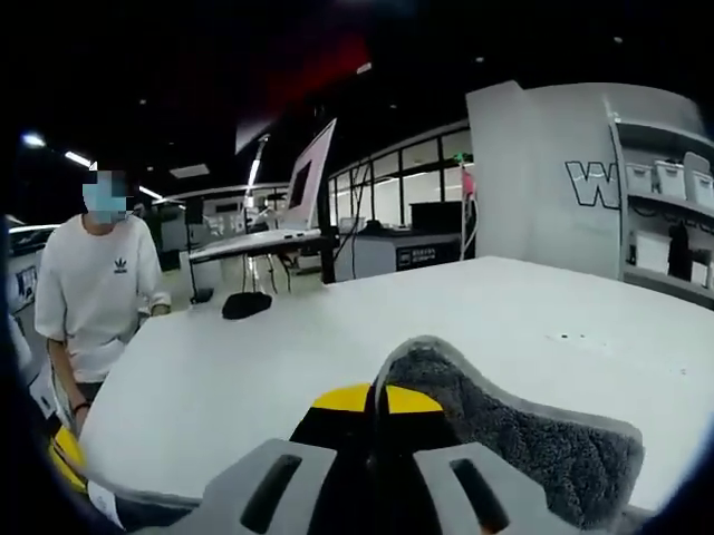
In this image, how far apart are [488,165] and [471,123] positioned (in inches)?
23.55

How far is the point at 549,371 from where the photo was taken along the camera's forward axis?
0.18 metres

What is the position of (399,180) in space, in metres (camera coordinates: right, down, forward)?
(0.594, -1.879, 4.187)

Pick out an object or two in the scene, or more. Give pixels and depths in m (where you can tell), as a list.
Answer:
- laptop (301, 190): 0.542 m
- white shirt (95, 301)

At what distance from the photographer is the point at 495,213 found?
219.8cm

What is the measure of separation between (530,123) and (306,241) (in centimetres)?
267.9

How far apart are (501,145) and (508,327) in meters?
2.56

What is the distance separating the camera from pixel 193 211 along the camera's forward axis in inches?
104.35

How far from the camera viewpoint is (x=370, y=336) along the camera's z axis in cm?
30.7

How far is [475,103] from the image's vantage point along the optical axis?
2.00 m

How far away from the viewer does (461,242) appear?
2551 mm

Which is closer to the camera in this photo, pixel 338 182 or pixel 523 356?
pixel 523 356

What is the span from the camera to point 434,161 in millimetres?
3468

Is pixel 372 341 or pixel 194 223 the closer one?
pixel 372 341

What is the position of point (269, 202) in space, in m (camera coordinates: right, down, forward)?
(-2.485, -1.914, 5.315)

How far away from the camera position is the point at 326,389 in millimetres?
201

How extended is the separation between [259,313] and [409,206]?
3707 mm

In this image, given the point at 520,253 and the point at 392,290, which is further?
the point at 520,253
